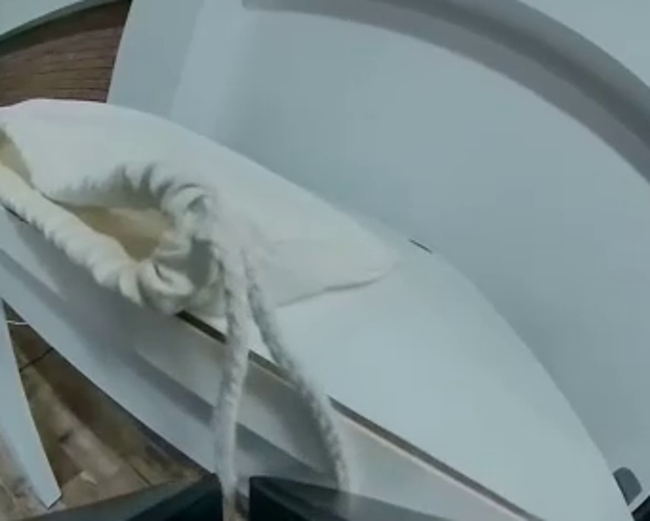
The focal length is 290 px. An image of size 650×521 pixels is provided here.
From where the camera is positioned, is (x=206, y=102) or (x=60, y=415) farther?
(x=206, y=102)

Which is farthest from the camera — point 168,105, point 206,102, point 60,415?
point 206,102

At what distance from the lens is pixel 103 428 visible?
58.3cm

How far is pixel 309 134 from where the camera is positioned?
100.4 centimetres

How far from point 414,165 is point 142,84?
99.8 cm

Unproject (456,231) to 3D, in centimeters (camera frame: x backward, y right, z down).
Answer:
(-93.3, 40.7, -9.7)

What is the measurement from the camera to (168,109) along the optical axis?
0.907 meters

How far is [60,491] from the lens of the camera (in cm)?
36.4

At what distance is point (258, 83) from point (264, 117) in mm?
136

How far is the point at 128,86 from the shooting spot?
0.936m

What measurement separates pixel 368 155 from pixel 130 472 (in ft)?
3.932

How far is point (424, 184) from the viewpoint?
3.085 feet

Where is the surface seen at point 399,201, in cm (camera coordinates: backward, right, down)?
(-96.6, 23.5, -18.7)

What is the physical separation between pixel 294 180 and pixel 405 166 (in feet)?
1.188

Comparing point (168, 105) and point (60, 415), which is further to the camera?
point (168, 105)

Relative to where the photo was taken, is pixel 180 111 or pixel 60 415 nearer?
pixel 60 415

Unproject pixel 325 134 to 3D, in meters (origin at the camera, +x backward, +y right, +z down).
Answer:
(-0.991, 0.013, -0.419)

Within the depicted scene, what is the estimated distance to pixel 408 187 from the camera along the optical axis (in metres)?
0.953

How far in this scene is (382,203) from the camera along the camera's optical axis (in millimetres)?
978

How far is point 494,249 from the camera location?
2.983ft

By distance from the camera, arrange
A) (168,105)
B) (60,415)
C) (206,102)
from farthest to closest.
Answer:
(206,102), (168,105), (60,415)

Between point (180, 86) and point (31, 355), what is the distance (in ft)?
3.614

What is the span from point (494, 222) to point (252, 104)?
88.8 centimetres
